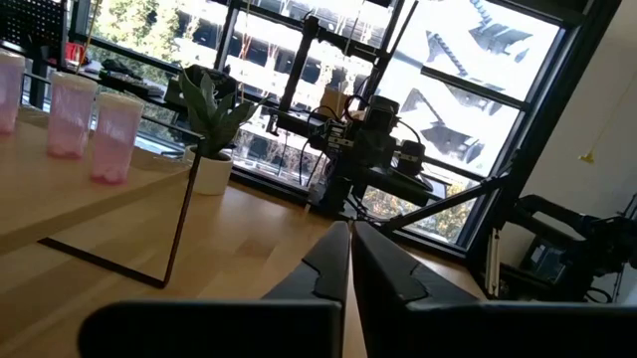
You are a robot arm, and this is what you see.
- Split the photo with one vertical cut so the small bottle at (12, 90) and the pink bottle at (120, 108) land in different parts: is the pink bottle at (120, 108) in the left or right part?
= right
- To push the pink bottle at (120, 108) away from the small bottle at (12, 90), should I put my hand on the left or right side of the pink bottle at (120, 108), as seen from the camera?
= left
